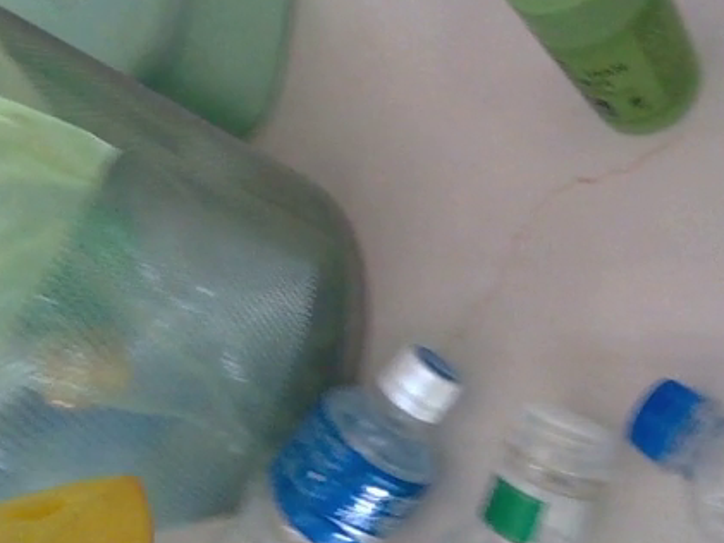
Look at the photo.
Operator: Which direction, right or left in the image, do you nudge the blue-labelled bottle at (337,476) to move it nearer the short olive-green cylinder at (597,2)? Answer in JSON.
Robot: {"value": "right"}
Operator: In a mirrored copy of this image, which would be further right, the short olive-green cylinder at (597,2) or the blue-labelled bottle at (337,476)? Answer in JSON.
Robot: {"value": "the blue-labelled bottle"}
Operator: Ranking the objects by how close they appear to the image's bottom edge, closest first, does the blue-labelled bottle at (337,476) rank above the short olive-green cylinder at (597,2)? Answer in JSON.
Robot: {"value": "yes"}
